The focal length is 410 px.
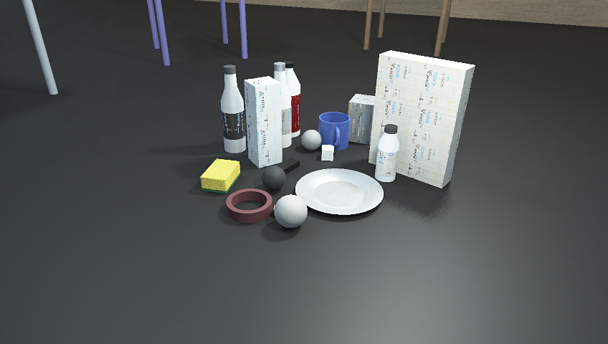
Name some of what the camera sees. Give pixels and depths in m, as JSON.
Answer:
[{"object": "plate", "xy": [339, 191], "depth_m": 0.951}, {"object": "bottle", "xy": [232, 113], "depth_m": 1.072}, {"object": "box", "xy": [361, 118], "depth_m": 1.160}]

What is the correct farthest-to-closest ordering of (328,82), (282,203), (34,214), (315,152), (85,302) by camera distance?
(328,82)
(315,152)
(34,214)
(282,203)
(85,302)

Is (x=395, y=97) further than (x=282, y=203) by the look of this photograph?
Yes

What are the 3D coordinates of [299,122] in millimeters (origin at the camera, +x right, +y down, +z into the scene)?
(-14, -149, 1223)

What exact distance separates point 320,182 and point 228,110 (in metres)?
0.31

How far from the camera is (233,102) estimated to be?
1.06 metres

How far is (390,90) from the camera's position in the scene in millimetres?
968

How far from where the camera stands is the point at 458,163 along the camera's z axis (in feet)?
3.59

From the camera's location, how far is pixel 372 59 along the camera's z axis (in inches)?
81.67

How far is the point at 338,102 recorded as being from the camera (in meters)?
1.50

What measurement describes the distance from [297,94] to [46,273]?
74.5 centimetres

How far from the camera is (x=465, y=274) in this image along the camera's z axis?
0.72m

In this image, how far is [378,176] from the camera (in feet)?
3.30

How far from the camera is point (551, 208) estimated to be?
910mm

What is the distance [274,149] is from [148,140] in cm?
40.0

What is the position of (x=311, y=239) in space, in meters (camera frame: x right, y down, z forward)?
(0.015, 0.132, 0.801)

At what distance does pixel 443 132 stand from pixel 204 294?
61.0 cm

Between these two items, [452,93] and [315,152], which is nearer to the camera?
[452,93]
